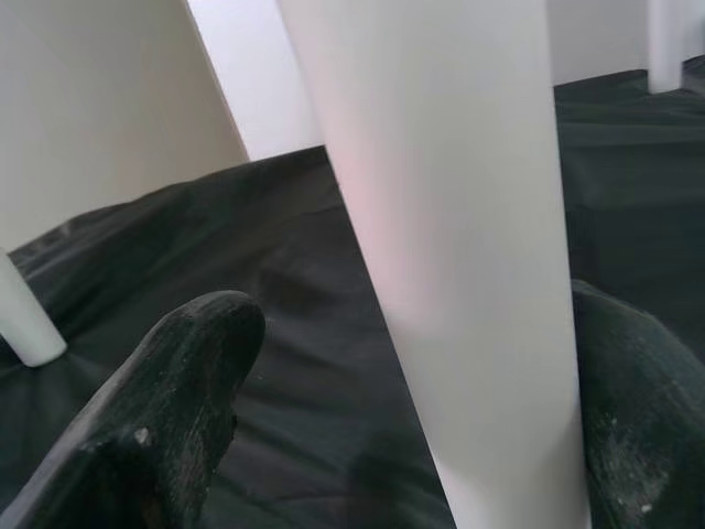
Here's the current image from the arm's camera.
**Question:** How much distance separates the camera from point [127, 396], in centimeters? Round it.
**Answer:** 6 centimeters

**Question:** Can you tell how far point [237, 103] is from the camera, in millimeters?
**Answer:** 743 millimeters

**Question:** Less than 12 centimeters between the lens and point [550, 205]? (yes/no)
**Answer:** yes

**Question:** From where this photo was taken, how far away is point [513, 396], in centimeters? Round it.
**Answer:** 7 centimeters

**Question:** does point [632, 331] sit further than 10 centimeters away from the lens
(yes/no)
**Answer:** no

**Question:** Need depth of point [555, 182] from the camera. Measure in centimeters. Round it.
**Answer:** 6 centimeters

